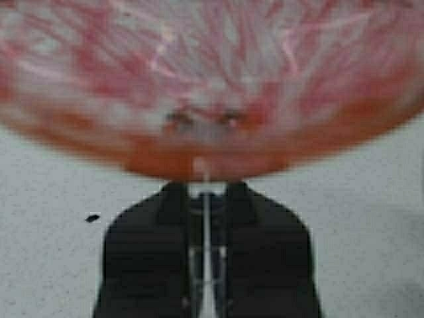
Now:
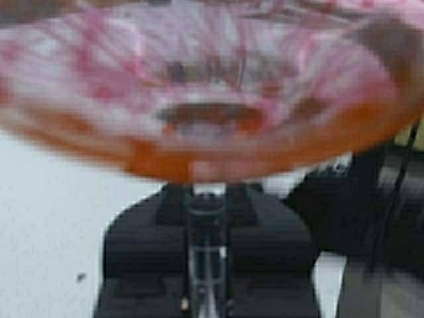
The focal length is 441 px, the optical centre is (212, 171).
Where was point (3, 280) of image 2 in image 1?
out of view
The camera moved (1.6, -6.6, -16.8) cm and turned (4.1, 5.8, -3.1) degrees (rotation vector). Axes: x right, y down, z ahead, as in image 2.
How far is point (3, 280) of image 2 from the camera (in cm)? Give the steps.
In image 1: out of view, so can't triangulate
Depth ~ 44.5 cm
